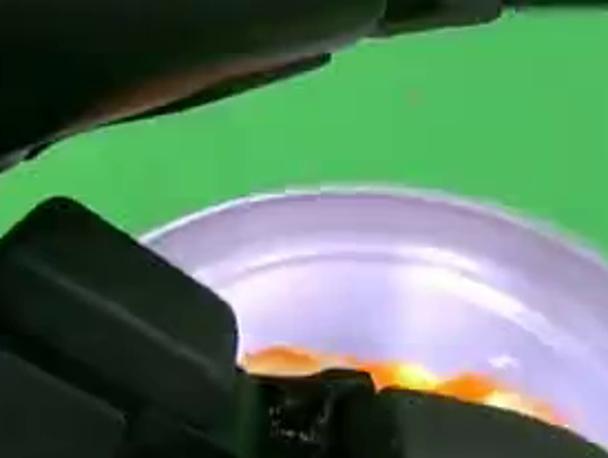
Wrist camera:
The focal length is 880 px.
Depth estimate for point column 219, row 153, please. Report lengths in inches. 14.8in
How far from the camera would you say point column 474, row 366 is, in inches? 10.9in
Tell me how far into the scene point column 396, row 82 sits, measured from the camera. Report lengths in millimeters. 424mm
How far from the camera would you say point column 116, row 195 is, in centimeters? 35.2cm
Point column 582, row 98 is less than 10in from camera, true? no
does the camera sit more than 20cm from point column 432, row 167 yes
